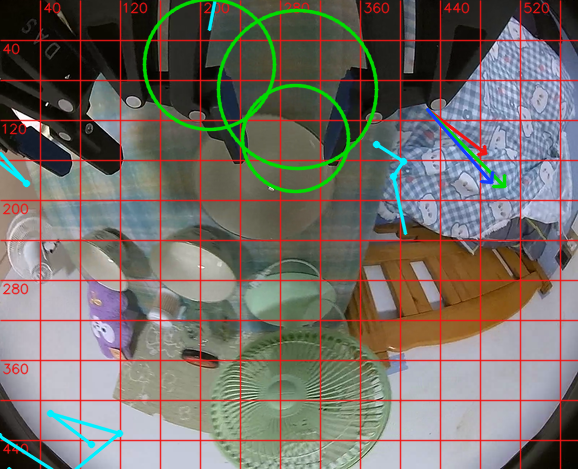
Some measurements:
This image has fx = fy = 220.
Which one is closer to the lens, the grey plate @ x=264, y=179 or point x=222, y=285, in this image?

grey plate @ x=264, y=179

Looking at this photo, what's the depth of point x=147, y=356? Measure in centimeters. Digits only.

37.8

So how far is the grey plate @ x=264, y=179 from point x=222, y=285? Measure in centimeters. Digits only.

16.8

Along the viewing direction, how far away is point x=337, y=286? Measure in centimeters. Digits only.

38.7

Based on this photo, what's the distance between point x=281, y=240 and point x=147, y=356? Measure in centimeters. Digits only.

45.1

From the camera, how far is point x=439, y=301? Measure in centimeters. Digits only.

48.8

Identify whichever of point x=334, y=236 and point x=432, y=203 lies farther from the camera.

point x=432, y=203

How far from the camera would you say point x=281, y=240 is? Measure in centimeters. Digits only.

32.0

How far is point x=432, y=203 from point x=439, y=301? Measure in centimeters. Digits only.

28.7

